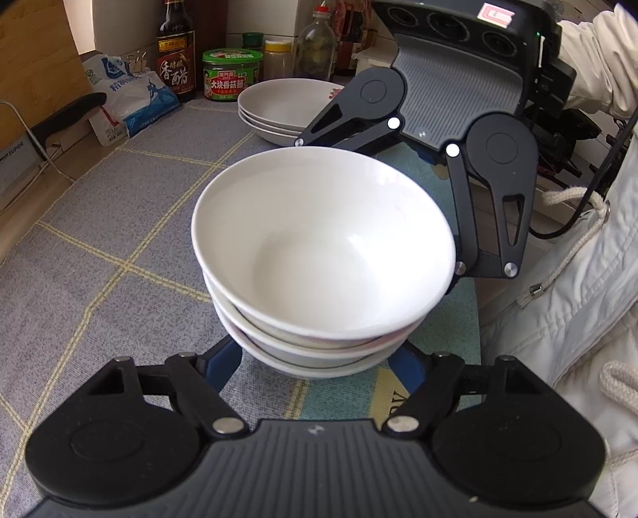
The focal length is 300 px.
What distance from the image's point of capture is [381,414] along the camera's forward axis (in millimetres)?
159

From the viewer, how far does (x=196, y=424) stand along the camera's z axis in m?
0.062

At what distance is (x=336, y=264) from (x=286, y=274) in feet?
0.089

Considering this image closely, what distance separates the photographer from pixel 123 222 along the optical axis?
0.228 meters

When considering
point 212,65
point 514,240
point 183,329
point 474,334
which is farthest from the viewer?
point 212,65

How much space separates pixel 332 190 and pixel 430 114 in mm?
73

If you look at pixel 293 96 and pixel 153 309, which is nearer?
pixel 153 309

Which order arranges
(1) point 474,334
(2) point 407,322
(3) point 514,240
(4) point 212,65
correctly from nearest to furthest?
(2) point 407,322, (3) point 514,240, (1) point 474,334, (4) point 212,65

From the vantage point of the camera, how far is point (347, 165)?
0.149m

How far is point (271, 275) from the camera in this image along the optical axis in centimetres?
14.8

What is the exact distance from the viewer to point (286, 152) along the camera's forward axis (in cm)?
14.5

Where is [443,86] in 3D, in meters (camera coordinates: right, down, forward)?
(0.074, -0.104, 0.136)

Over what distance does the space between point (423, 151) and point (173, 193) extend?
22.7cm

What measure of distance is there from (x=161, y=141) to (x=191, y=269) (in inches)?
9.00

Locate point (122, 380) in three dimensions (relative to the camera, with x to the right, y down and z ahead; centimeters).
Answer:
(-6.3, 3.7, 7.7)

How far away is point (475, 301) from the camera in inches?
8.76

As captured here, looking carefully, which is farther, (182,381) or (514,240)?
(514,240)

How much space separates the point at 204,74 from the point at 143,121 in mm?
143

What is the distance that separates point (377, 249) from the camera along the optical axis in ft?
0.503

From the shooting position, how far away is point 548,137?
0.554m

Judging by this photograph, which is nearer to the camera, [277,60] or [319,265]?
[319,265]

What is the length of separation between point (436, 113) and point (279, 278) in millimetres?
127

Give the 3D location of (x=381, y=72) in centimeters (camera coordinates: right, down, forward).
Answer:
(4.2, -12.5, 15.7)
